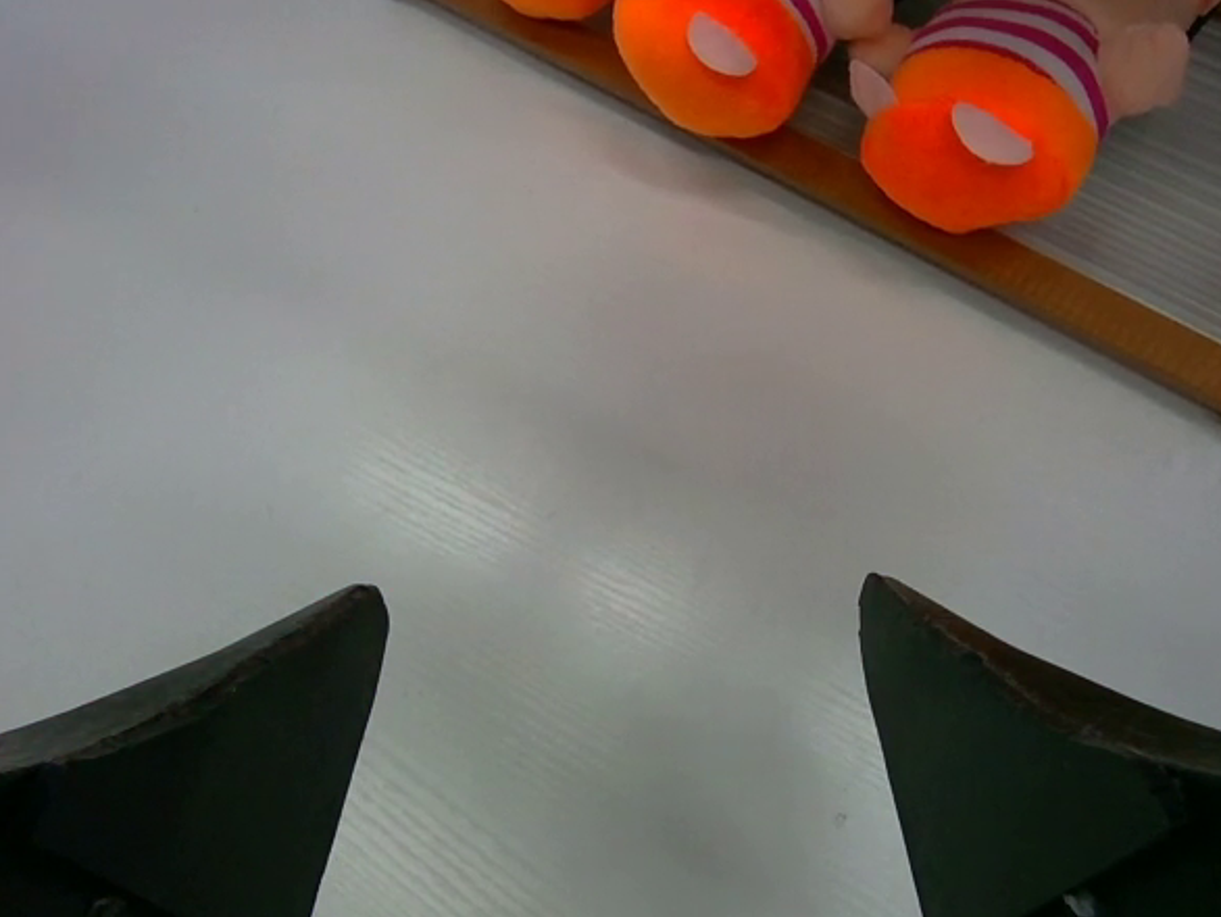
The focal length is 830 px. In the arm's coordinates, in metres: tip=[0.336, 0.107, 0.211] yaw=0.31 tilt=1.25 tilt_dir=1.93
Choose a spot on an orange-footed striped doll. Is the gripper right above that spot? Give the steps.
Orange-footed striped doll: pixel (988, 103)
Where the gripper would land: (705, 715)
Offset right in the image ≈ 0.110 m
Offset up in the image ≈ 0.184 m
Image right, in the arm's axes = (cos(yaw), sin(yaw)) = (cos(0.31), sin(0.31)) = (0.952, 0.305)
Image up, in the arm's axes = (-sin(yaw), cos(yaw)) = (-0.305, 0.952)
Move = offset right × image right + offset up × image up = 0.110 × (0.952, 0.305) + 0.184 × (-0.305, 0.952) = (0.049, 0.209) m
Goal = tip + move = (0.336, 0.107) + (0.049, 0.209) = (0.385, 0.316) m
Distance to move = √(0.049² + 0.209²) = 0.215 m
Lined up (within 0.02 m)? 0.215 ≥ 0.02, so no
